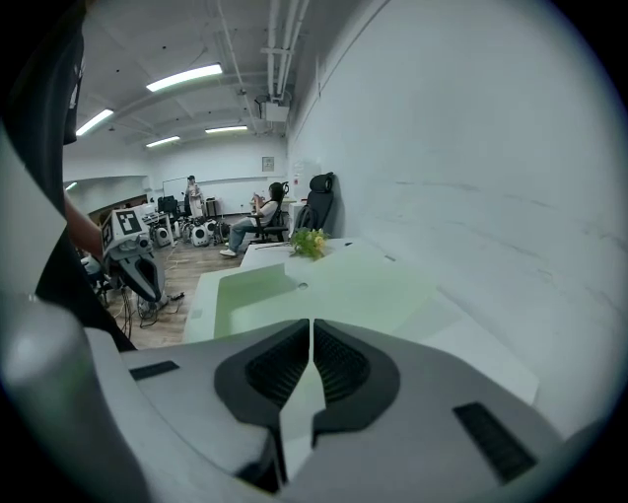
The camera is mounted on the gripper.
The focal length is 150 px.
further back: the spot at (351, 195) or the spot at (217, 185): the spot at (217, 185)
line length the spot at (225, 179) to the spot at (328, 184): 198.0 inches
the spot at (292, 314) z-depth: 12.4 inches
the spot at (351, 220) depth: 37.3 inches
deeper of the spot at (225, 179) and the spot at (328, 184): the spot at (225, 179)
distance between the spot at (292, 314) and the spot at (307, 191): 57.4 inches
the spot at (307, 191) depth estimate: 60.7 inches
